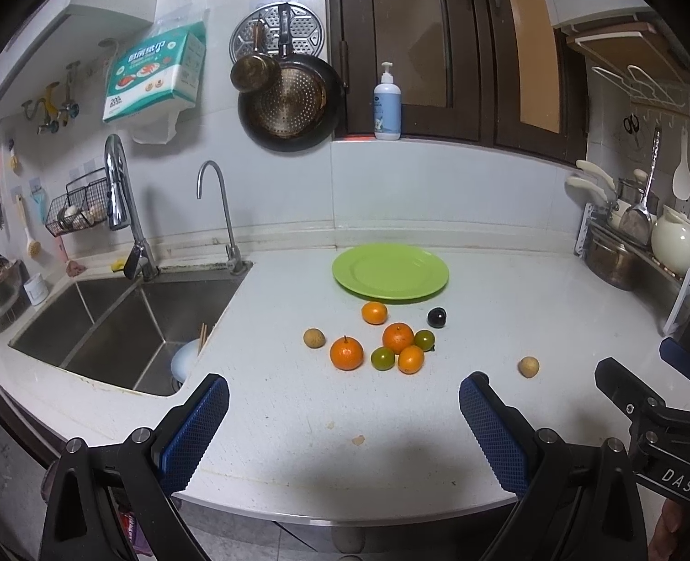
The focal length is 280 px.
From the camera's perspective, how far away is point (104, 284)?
1.969 ft

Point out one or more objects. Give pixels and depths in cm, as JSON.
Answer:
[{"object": "sink", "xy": [119, 325], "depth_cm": 50.8}]

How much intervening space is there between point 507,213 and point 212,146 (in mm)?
731

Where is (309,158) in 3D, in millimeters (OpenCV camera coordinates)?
(-77, -266, 569)

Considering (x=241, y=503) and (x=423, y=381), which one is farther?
(x=423, y=381)

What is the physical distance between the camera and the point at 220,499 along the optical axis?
0.590 feet

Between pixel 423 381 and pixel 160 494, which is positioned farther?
pixel 423 381

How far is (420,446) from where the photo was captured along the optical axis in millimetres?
233

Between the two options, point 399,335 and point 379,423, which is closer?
point 379,423

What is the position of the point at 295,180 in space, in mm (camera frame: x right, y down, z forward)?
(-109, -224, 594)

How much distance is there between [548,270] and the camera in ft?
1.773

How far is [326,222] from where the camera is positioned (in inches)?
25.44

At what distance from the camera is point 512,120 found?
1.785ft

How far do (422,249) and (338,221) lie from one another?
0.663 ft

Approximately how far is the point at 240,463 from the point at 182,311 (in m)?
0.517

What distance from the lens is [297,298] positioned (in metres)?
0.469

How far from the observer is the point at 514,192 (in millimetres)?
581

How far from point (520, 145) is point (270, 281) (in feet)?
2.326
